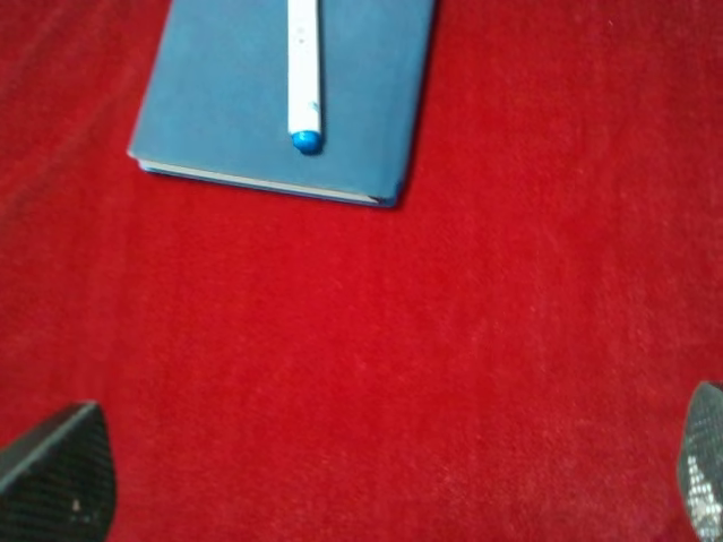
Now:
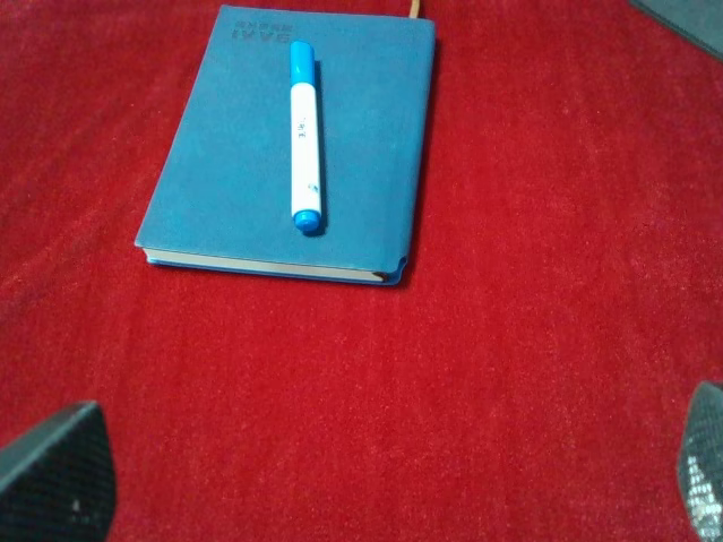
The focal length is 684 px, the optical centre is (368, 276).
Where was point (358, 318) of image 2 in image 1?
[352, 238]
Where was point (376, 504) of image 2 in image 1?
[362, 416]
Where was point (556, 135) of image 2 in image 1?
[563, 46]
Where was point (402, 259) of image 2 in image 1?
[398, 184]
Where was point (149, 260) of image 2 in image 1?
[144, 168]
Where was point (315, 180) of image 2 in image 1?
[314, 97]
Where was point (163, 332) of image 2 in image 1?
[161, 242]
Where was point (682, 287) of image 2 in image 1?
[665, 222]
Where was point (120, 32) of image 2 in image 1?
out of view
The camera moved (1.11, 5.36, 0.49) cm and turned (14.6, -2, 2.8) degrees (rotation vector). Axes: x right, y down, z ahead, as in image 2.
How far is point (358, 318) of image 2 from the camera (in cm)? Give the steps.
Same point in image 1: (352, 238)
Lens distortion: small
Corrected for the turn = (352, 238) rotated by (-14.6, 2, -2.8) degrees = (378, 414)
Shift in y = 414 − 318 = 96 px
Pixels from centre = 414 − 276 = 138 px
Depth = (focal length × move down − pixels from centre × move ahead) / shift = (684 × 5.36 − 138 × 0.49) / 96 = (3666.24 − 67.62) / 96 = 3598.62 / 96 = 37.5 cm
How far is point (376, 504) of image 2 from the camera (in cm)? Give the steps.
Same point in image 1: (362, 416)
Lens distortion: small
Corrected for the turn = (362, 416) rotated by (-14.6, 2, -2.8) degrees = (399, 612)
Shift in y = 612 − 504 = 108 px
Pixels from centre = 612 − 276 = 336 px
Depth = (focal length × move down − pixels from centre × move ahead) / shift = (684 × 5.36 − 336 × 0.49) / 108 = (3666.24 − 164.64) / 108 = 3501.6 / 108 = 32.4 cm
